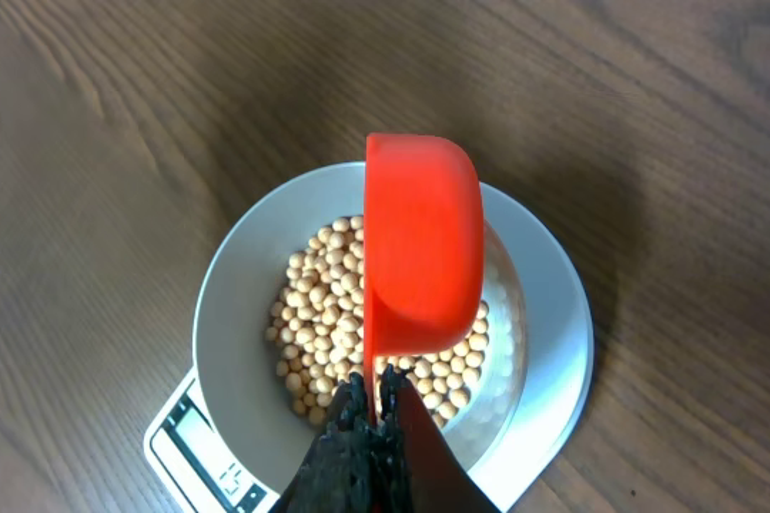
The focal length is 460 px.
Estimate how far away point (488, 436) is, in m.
0.144
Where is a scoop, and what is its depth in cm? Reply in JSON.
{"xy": [421, 187], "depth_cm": 10.3}
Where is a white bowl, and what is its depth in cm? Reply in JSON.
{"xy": [267, 435], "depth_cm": 17.6}
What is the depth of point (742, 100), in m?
0.215
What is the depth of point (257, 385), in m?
0.189
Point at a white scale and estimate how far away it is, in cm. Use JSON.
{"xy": [200, 470], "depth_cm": 23.5}
